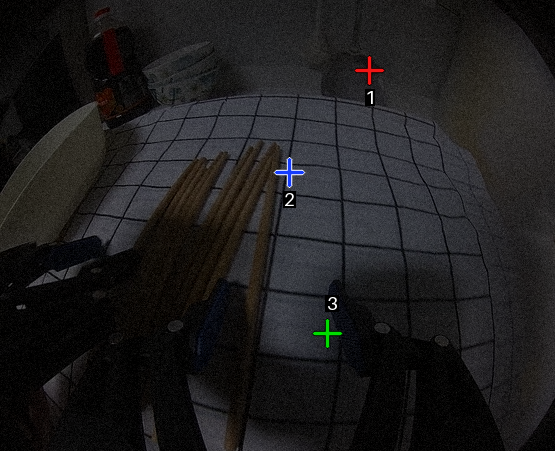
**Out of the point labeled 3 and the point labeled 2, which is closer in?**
the point labeled 3

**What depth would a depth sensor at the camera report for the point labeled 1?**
~20.6 cm

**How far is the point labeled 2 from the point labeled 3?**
~13.2 cm

